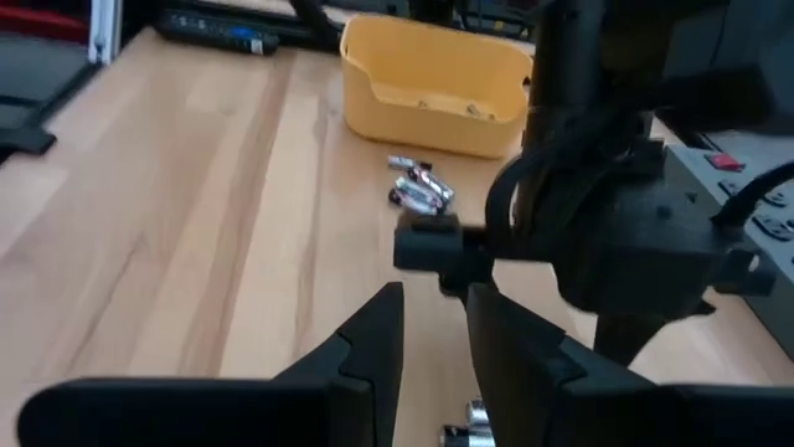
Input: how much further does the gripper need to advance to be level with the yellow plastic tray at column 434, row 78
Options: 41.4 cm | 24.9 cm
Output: 41.4 cm
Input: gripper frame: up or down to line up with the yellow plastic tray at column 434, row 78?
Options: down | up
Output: up
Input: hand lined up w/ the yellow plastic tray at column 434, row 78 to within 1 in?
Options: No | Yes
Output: No
